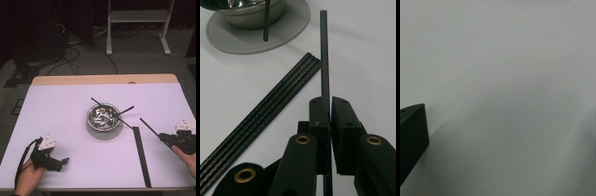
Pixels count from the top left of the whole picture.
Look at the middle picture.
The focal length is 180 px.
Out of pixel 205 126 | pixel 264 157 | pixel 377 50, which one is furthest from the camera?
pixel 377 50

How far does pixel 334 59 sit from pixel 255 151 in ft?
0.435

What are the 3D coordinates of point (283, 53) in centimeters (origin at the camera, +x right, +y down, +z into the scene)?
(-1.8, -5.7, 22.8)

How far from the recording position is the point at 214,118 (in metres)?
0.188

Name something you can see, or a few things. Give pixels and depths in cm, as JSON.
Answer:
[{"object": "thin black rod", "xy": [324, 49], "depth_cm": 12.7}]

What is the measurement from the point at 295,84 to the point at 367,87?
75mm

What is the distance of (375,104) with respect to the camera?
6.65 inches

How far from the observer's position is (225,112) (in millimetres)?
190

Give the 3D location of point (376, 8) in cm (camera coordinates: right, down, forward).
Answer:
(11.6, -13.3, 25.6)

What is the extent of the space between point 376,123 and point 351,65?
7.5 cm

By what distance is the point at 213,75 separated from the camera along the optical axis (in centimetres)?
22.4

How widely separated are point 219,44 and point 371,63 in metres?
0.201

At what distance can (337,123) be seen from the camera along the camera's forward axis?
78 millimetres

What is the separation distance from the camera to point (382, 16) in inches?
9.57

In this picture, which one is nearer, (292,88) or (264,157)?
(264,157)

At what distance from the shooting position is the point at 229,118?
0.185 meters

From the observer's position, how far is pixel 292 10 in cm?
27.2

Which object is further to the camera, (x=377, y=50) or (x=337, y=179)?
(x=377, y=50)
